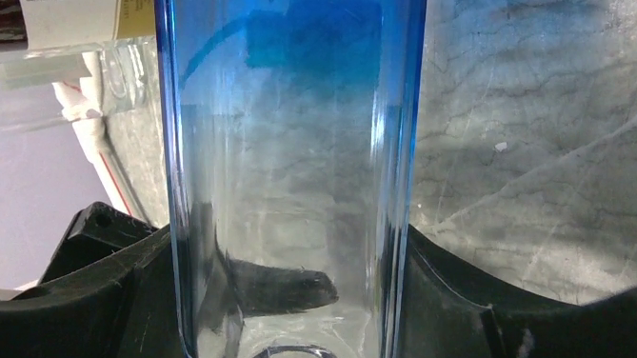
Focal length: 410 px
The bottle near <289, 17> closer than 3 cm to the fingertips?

Nope

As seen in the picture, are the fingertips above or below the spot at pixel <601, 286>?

Above

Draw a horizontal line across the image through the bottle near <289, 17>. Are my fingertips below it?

Yep

